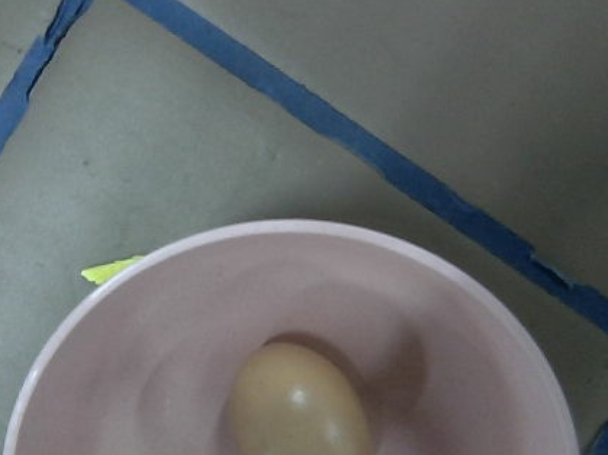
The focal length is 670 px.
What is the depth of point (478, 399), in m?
0.203
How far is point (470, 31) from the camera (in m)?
0.219
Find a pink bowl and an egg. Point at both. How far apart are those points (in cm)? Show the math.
Pink bowl: at (119, 409), depth: about 22.0 cm
Egg: at (296, 416), depth: about 20.6 cm
Offset across the image: about 5.7 cm
Depth offset = 22.0 - 20.6 = 1.4 cm
Distance = sqrt(offset across the image^2 + depth offset^2) = sqrt(5.7^2 + 1.4^2) = 5.9 cm
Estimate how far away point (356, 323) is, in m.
0.223
